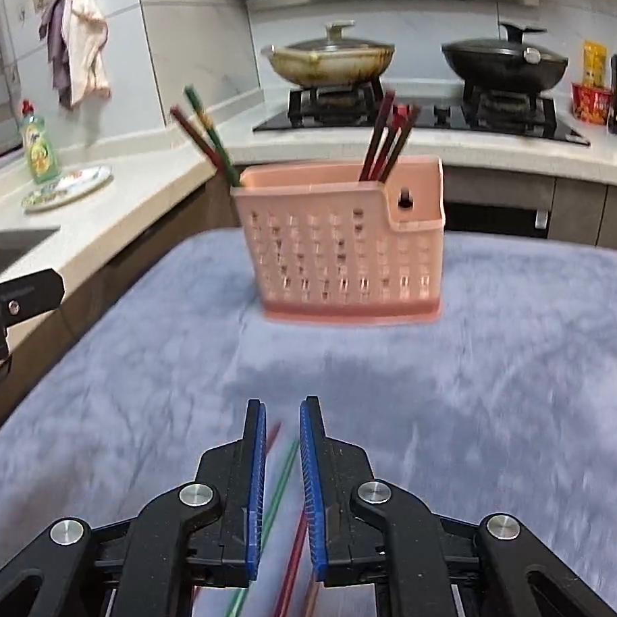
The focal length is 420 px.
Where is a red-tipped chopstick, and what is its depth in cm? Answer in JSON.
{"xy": [388, 98], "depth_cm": 26.6}
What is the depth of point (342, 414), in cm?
32.0
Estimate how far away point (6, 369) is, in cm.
40.1
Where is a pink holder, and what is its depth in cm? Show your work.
Pixel: (339, 248)
Edge pixels: (248, 248), (443, 238)
Apparent size = √((443 - 248)² + (248 - 238)²) = 195 px
True size ≈ 17.8 cm
Distance from the camera = focal length × true size / apparent size = 420 × 17.8 / 195 = 38.3 cm
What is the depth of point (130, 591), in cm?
5.2
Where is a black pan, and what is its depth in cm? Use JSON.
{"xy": [508, 65], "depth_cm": 67.9}
